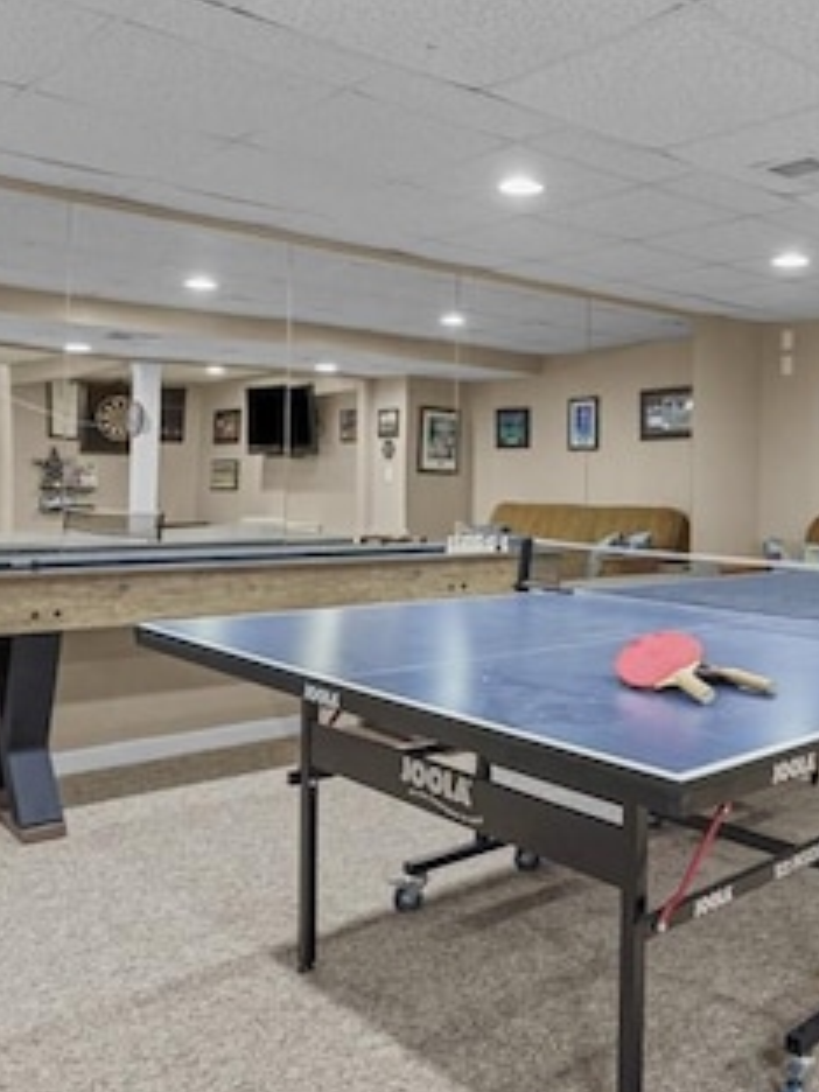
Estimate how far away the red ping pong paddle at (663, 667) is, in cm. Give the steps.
Edges: (612, 668), (713, 688)
True size ≈ 20.6 cm
Size in pixels = √((713 - 612)² + (688 - 668)²) = 103 px
Focal length ≈ 1040 px
Distance from the camera = focal length × true size / size in pixels = 1040 × 20.6 / 103 = 208.0 cm
